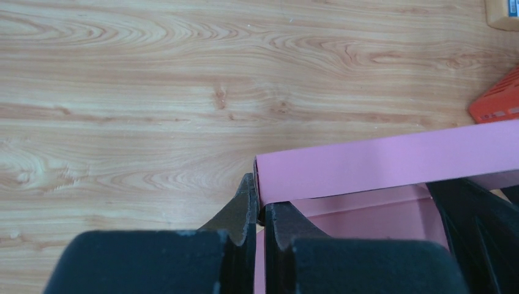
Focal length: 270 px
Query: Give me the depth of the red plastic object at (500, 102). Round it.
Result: About 35 cm
